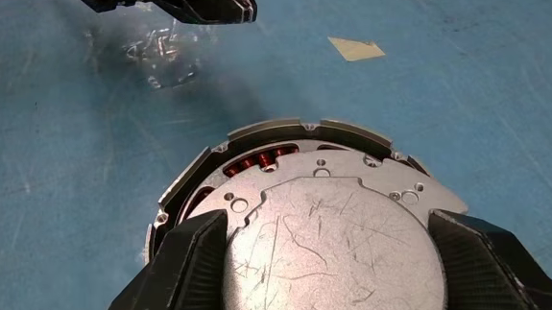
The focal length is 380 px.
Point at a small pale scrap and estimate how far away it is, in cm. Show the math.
Location: (352, 50)
Opposite edges: (336, 48), (384, 54)
Span in the image = sqrt((384 - 336)**2 + (54 - 48)**2) = 48 px
True span ~ 2.9 cm
Distance from the camera = focal length * true span / span in the image = 380 * 2.9 / 48 = 23.0 cm
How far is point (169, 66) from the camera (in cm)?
21.5
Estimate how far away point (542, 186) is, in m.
0.17
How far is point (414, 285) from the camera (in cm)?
8.2
